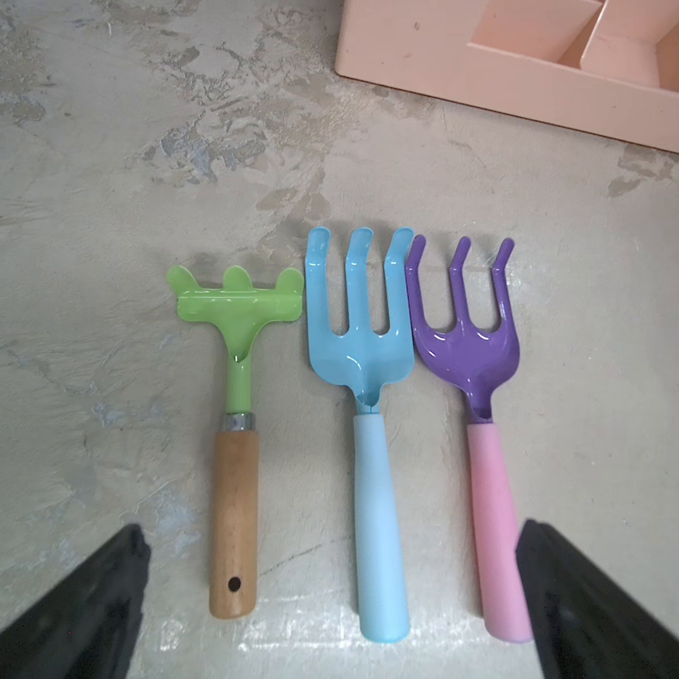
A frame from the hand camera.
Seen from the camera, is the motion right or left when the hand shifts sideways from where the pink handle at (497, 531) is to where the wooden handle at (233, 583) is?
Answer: Left.
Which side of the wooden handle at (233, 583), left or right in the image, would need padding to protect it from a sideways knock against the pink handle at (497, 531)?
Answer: Right.
